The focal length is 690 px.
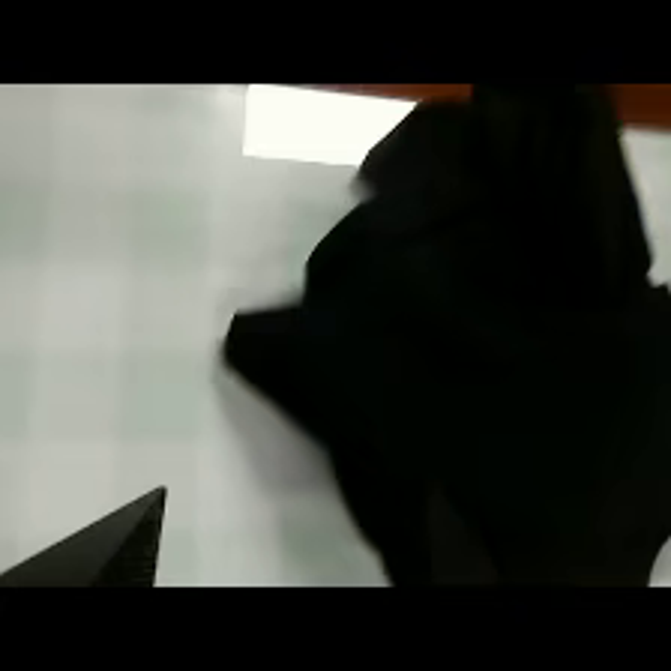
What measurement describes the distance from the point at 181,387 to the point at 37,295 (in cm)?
8.4

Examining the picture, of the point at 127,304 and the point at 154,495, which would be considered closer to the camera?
the point at 154,495

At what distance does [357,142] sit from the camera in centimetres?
40.8

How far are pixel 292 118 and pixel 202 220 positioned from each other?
0.087 meters

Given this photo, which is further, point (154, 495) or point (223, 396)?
point (223, 396)

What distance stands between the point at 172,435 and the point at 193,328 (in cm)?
5.8

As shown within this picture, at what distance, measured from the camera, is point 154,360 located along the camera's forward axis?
1.128ft

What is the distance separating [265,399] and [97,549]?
20.8 cm

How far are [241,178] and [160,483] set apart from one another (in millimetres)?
174

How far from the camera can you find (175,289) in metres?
0.358

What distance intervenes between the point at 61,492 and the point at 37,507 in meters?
0.012

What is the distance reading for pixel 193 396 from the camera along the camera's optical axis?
34.5 centimetres

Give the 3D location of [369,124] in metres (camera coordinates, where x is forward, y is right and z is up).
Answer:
(0.413, 0.047, 0.150)

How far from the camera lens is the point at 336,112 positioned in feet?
1.343

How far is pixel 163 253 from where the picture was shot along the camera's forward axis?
0.361 meters

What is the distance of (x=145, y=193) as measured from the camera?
0.367 m

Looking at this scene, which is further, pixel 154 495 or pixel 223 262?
pixel 223 262

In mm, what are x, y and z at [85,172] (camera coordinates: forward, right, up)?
(361, -108, 106)

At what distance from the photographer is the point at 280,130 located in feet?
1.303

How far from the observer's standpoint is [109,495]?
0.320 meters

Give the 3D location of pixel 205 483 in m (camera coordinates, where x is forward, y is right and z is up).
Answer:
(0.333, -0.042, -0.054)
